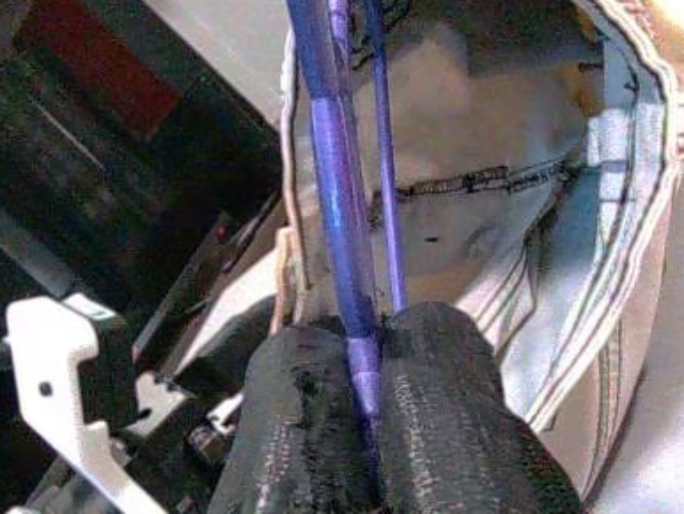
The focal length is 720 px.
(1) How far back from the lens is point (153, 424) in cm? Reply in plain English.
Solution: The depth is 25.6 cm.
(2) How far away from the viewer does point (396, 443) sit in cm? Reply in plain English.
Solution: 6.6 cm, roughly.
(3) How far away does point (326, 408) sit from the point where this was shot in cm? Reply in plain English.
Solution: Point (326, 408) sits about 7.2 cm away.
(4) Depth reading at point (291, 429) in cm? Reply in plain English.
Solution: It's about 6.7 cm away.
